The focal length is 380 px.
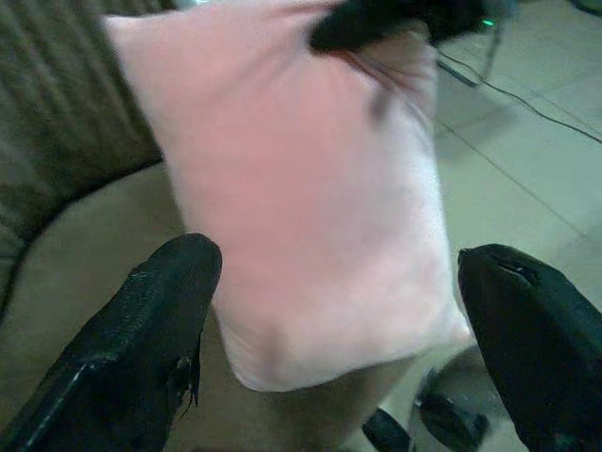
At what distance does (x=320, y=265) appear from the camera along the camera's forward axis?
0.328 metres

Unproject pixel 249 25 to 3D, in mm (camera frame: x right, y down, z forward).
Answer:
(-42, -142, 269)

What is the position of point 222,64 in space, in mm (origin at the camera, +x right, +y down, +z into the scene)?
(-62, -117, 274)

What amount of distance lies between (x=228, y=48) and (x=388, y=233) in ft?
0.642

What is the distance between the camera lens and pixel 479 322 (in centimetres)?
9.2

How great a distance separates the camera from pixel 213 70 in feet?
0.907

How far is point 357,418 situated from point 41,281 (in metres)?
0.439

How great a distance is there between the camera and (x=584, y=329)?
0.209 ft

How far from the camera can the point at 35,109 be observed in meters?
0.487

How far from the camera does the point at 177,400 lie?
75mm

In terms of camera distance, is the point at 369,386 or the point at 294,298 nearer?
the point at 294,298

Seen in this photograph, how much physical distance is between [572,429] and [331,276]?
0.893 feet

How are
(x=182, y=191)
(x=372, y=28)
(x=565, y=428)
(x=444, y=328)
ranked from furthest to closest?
(x=444, y=328) → (x=182, y=191) → (x=372, y=28) → (x=565, y=428)

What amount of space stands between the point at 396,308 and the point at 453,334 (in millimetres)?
110

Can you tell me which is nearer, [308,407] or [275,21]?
[275,21]

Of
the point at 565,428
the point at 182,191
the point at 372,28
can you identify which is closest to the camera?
the point at 565,428

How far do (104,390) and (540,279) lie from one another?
3.17 inches

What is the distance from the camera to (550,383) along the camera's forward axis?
0.067m

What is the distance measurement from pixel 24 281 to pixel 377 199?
0.475 meters

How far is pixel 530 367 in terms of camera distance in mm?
72

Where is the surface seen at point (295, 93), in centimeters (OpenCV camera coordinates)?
(-0.9, -9.7, 28.0)

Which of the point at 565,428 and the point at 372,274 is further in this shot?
the point at 372,274

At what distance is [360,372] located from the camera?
0.463 metres
